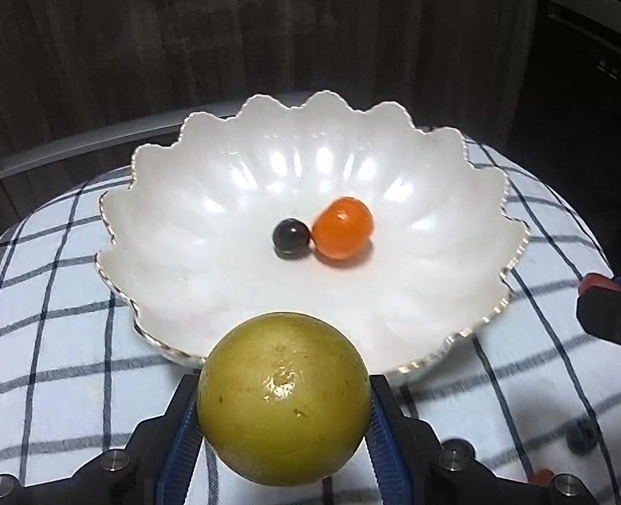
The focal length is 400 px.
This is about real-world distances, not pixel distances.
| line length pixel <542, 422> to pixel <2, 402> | 35.1 centimetres |
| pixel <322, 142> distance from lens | 35.5 centimetres |
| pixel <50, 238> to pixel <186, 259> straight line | 15.1 centimetres |
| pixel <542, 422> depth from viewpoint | 20.2 centimetres |
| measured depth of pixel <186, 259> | 28.4 centimetres |
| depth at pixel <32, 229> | 32.1 centimetres |
